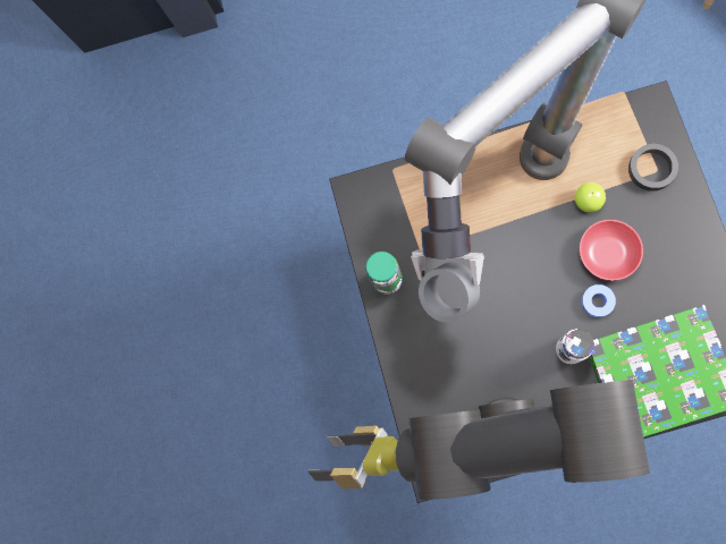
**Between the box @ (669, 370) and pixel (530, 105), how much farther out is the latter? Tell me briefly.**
Relative to the camera, pixel (530, 105) is deeper than the box @ (669, 370) by 1.12 m.

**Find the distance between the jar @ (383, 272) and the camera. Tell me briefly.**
The range from the camera to the jar @ (383, 272) is 1.48 m.

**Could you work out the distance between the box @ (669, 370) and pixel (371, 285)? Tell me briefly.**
Measured in 3D, the distance from the box @ (669, 370) to pixel (371, 285) is 0.65 m.

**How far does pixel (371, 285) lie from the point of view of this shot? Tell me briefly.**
The camera is separated from pixel (371, 285) by 1.63 m.

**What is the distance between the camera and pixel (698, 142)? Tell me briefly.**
Measured from the camera, pixel (698, 142) is 2.50 m away.

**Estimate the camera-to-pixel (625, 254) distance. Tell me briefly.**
Pixel (625, 254) appears at a camera distance of 1.57 m.

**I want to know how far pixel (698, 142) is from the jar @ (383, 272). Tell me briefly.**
The actual distance between pixel (698, 142) and the jar @ (383, 272) is close to 1.58 m.

